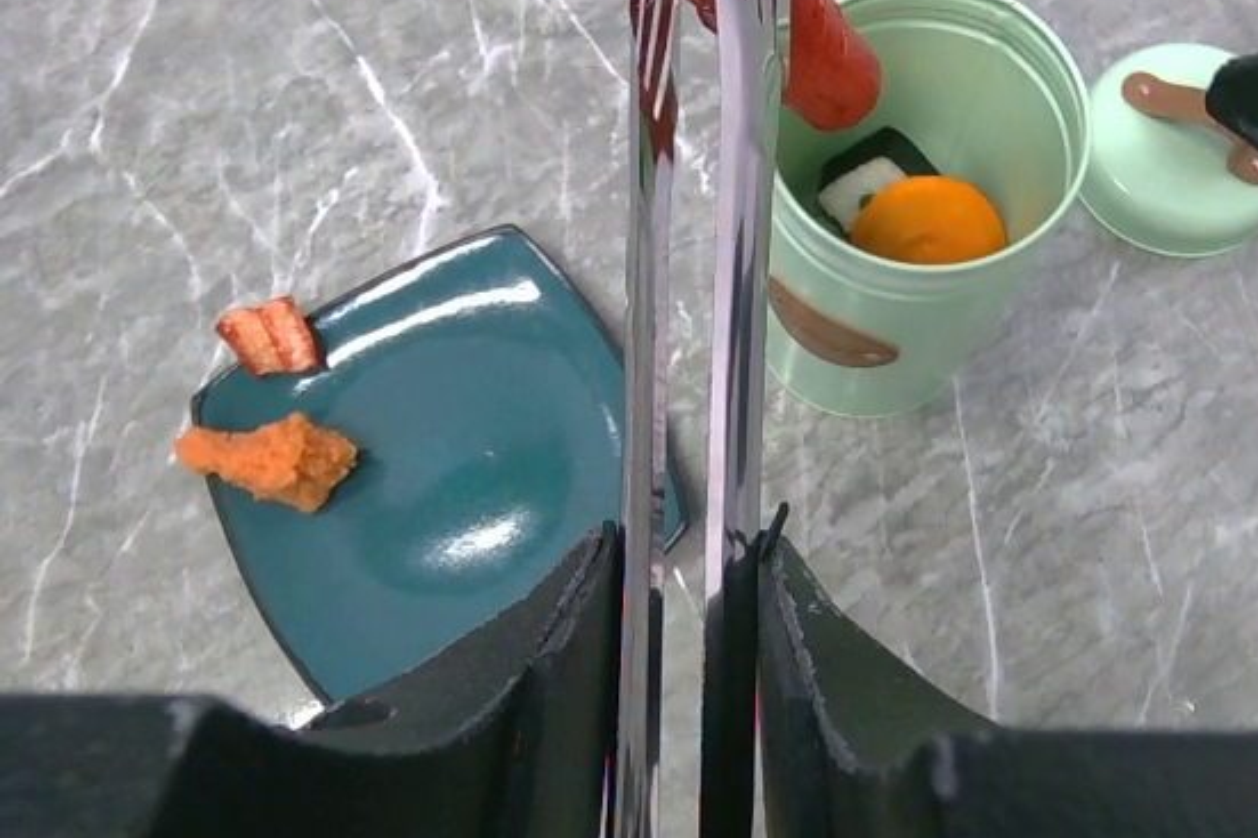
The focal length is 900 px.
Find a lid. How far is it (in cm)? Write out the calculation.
Location: (1174, 186)
Endpoints: (1123, 59), (1218, 252)
Size in the image = √((1218 − 1123)² + (252 − 59)²) = 215 px
Actual size ≈ 10.5 cm
Distance = focal length × actual size ÷ size in the image = 900 × 10.5 ÷ 215 = 44.0 cm
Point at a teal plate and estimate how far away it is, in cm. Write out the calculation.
Location: (473, 375)
Endpoints: (239, 567), (606, 336)
Size in the image = √((606 − 239)² + (567 − 336)²) = 434 px
Actual size ≈ 18.7 cm
Distance = focal length × actual size ÷ size in the image = 900 × 18.7 ÷ 434 = 38.8 cm
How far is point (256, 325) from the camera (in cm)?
39.3
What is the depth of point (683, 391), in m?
0.418
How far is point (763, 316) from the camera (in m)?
0.146
